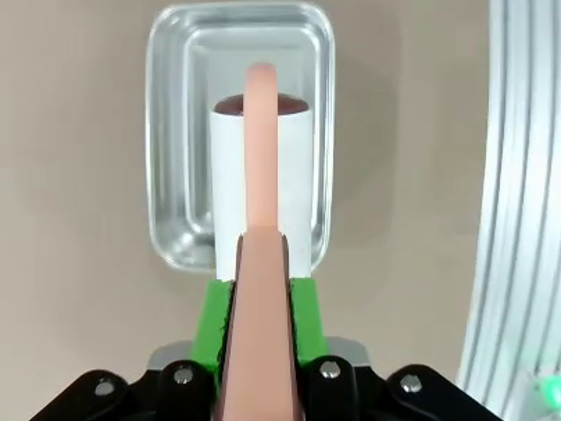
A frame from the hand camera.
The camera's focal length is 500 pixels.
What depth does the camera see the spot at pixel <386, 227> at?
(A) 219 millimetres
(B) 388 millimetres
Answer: (B) 388 millimetres
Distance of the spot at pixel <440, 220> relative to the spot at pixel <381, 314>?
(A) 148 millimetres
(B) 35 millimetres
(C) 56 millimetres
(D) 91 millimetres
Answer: (D) 91 millimetres
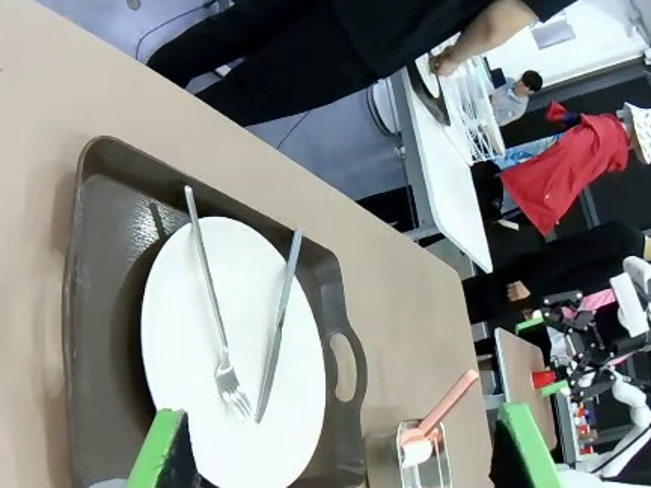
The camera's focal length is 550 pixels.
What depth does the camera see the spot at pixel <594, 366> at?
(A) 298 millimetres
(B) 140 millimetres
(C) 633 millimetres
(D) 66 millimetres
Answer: (C) 633 millimetres
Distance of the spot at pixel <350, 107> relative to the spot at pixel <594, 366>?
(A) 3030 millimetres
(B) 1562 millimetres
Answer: (A) 3030 millimetres
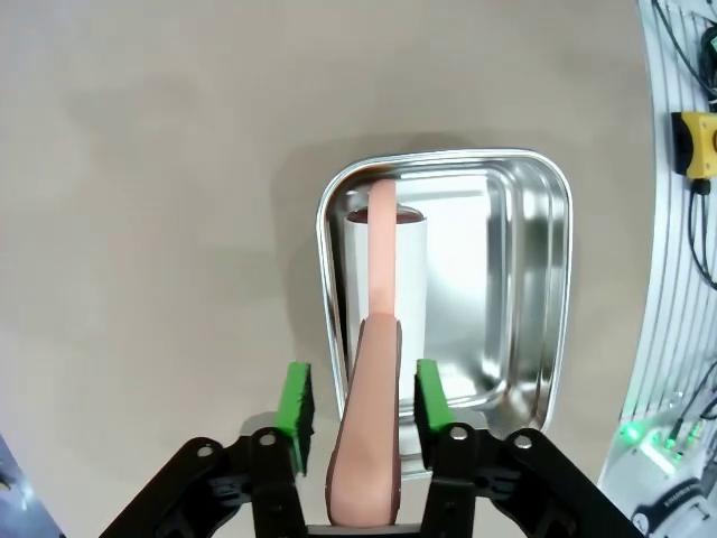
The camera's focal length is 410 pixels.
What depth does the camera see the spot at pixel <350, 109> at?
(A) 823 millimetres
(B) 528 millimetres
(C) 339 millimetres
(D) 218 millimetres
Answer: (D) 218 millimetres
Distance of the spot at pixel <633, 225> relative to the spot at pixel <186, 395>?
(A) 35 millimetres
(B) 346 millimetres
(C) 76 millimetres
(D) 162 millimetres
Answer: (B) 346 millimetres
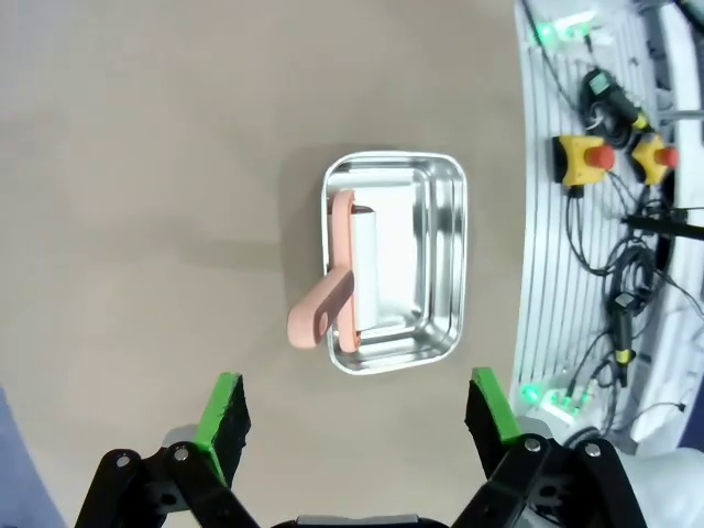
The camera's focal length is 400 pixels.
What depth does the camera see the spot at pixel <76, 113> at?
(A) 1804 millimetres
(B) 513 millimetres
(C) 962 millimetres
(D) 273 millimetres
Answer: (D) 273 millimetres
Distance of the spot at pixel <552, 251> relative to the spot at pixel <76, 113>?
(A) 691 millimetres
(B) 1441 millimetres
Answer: (A) 691 millimetres
